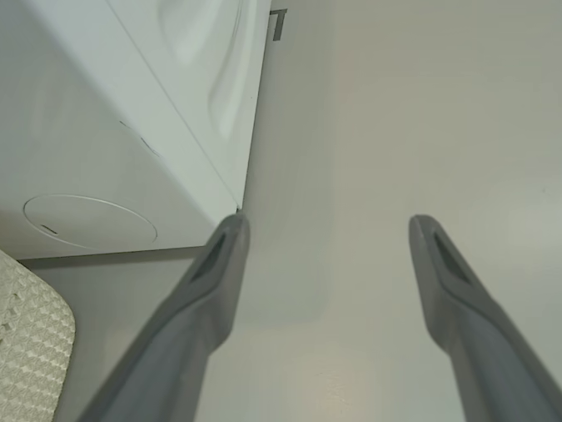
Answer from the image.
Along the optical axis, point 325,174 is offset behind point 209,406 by 12.4 centimeters.
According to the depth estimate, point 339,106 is 57.0 centimeters from the camera.
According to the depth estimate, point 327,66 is 62.9 centimeters from the camera.
